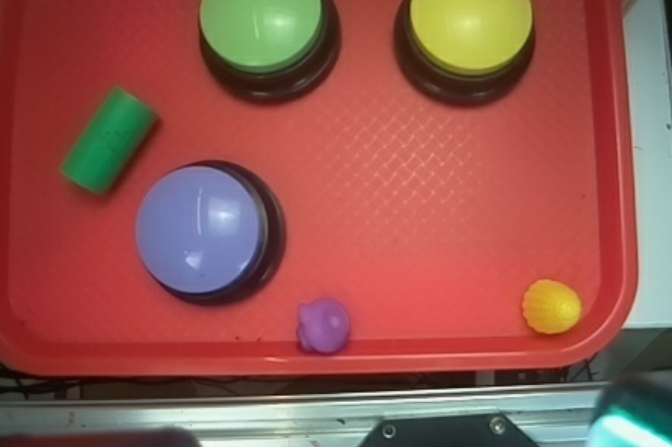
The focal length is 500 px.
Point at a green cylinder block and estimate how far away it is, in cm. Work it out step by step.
Pixel: (109, 142)
Edges: (78, 187), (138, 100)
Size in pixels = √((138 - 78)² + (187 - 100)²) = 106 px
Actual size ≈ 6.2 cm
Distance = focal length · actual size / size in pixels = 500 · 6.2 / 106 = 29.2 cm
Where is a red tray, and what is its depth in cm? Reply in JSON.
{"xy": [400, 181], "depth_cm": 31.0}
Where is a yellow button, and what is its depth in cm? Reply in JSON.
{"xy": [468, 21], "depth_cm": 28.0}
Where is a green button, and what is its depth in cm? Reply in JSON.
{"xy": [262, 15], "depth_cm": 27.8}
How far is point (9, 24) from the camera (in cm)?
30.4
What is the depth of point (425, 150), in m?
0.31
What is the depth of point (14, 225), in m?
0.30
